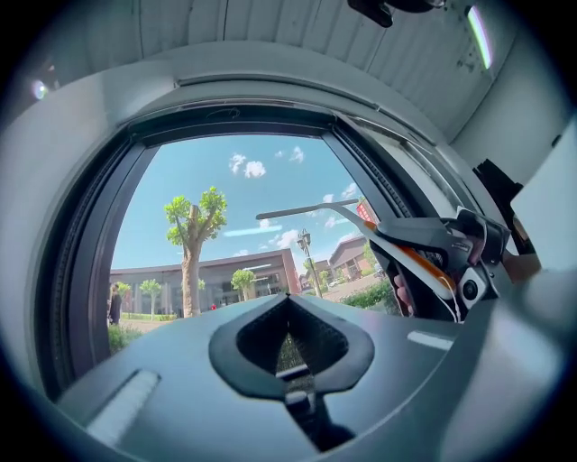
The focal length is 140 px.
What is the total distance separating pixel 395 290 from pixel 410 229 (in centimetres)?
6.9

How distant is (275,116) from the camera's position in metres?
0.388

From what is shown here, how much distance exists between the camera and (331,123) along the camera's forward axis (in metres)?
0.450

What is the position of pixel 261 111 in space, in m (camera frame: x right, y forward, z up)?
(-0.086, 0.369, 0.392)

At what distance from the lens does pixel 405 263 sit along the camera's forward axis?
10.7 centimetres

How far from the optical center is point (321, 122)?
1.440ft

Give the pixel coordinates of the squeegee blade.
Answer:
(306,210)

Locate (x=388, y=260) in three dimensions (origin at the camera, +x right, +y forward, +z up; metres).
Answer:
(0.111, 0.129, -0.035)

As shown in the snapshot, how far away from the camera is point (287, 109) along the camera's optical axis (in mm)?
391

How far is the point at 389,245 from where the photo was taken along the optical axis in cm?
12.3

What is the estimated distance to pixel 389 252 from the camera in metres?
0.122

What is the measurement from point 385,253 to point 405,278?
3.4cm

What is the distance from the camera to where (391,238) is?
11.9cm

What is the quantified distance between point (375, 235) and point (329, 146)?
48.6 centimetres
